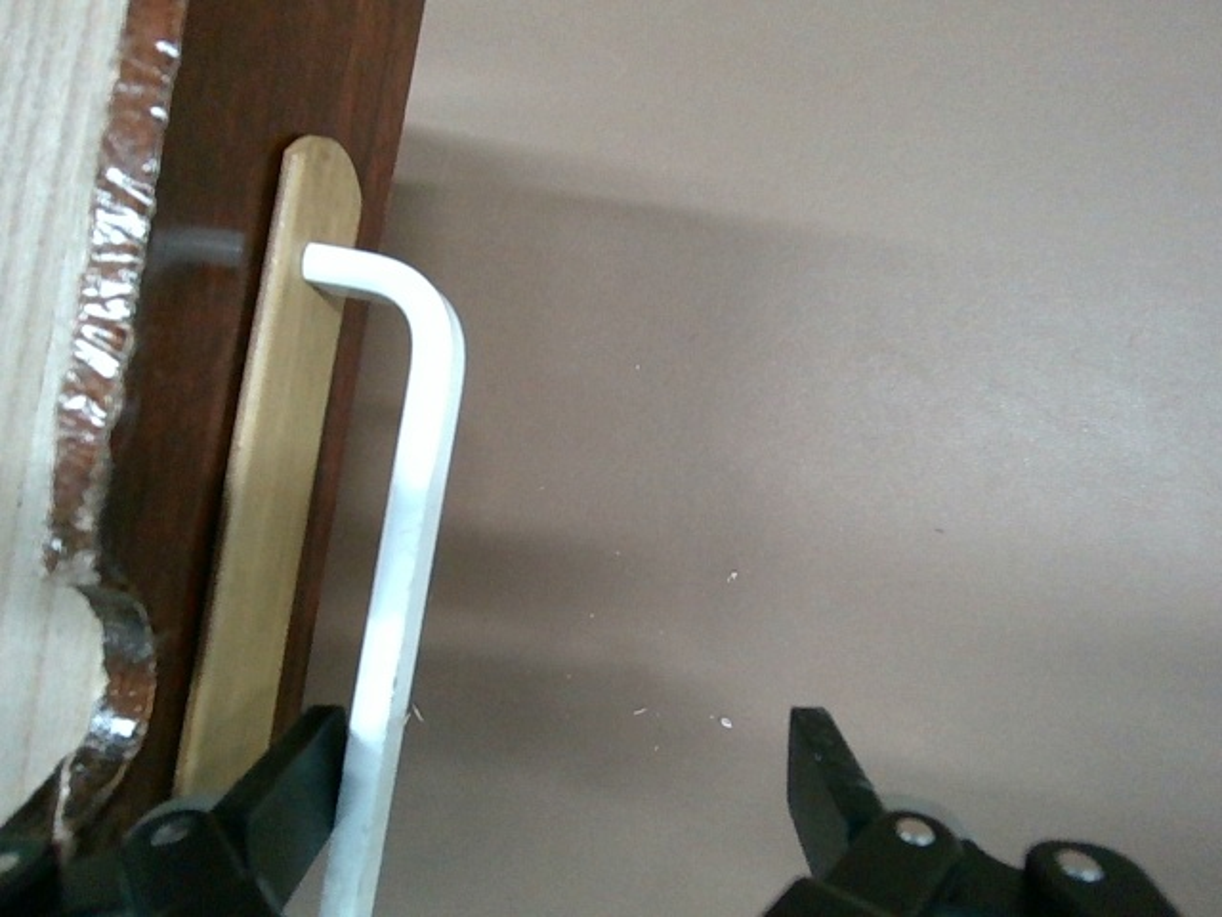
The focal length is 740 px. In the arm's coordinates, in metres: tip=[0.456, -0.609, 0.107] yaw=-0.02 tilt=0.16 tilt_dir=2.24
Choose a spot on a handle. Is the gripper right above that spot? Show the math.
Handle: pixel (363, 276)
Where the gripper would land: (623, 641)
Error right in the picture ≈ -0.031 m
Error up in the picture ≈ 0.096 m
Picture right, in the arm's axes = (cos(yaw), sin(yaw)) = (cos(-0.02), sin(-0.02)) = (1.000, -0.020)
Picture up, in the arm's axes = (-sin(yaw), cos(yaw)) = (0.020, 1.000)
Move = error right × picture right + error up × picture up = -0.031 × (1.000, -0.020) + 0.096 × (0.020, 1.000) = (-0.029, 0.097) m
Goal = tip + move = (0.456, -0.609) + (-0.029, 0.097) = (0.427, -0.512) m
Distance to move = √((-0.029)² + 0.097²) = 0.101 m
Lined up (within 0.02 m)? 0.101 ≥ 0.02, so no
